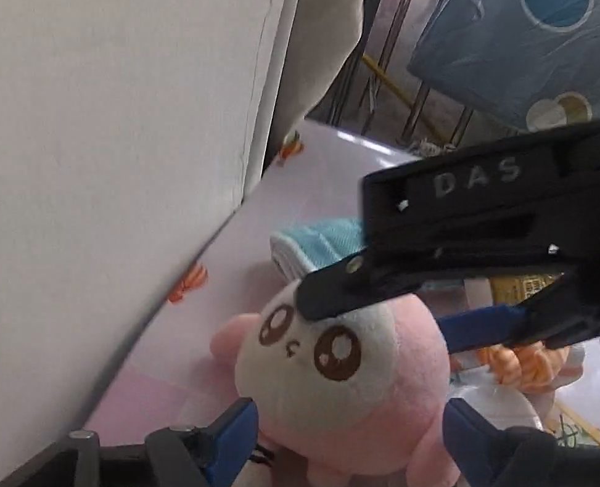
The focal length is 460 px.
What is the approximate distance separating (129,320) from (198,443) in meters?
0.165

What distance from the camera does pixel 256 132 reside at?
1.085ft

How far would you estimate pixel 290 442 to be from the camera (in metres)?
0.175

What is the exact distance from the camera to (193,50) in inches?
7.97

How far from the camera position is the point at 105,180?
0.182 m

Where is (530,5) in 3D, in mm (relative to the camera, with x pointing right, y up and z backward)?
(596, 671, -1010)

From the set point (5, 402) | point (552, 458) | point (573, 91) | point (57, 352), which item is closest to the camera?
point (552, 458)

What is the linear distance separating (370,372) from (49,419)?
0.154m

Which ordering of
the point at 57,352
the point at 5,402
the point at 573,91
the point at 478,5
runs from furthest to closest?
1. the point at 573,91
2. the point at 478,5
3. the point at 57,352
4. the point at 5,402

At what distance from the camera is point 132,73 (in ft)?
0.551

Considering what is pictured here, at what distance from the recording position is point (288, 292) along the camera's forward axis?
0.205m

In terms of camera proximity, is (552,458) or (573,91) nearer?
(552,458)

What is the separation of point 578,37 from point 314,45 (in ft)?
3.477

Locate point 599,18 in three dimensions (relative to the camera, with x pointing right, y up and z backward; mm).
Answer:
(778, 645, -939)

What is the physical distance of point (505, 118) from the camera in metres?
1.224

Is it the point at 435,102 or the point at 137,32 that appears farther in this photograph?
the point at 435,102

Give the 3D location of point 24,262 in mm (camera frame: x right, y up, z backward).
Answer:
(-101, -4, -146)

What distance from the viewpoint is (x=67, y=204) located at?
0.162m

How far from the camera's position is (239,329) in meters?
0.234

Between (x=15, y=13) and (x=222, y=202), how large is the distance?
22.4 centimetres

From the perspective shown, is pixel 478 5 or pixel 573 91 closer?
pixel 478 5

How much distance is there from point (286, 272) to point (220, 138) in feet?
0.311
